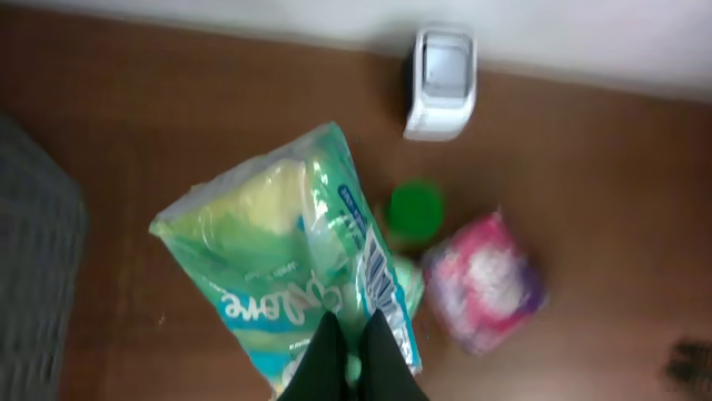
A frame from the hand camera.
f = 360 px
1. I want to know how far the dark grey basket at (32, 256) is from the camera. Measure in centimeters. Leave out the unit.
29.6
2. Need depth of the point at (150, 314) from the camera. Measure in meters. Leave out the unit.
0.402
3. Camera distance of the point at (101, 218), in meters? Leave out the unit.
0.413
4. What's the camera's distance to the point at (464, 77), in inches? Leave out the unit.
19.2
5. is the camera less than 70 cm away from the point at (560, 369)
Yes.
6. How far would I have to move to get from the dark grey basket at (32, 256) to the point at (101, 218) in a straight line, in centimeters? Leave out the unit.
12.3
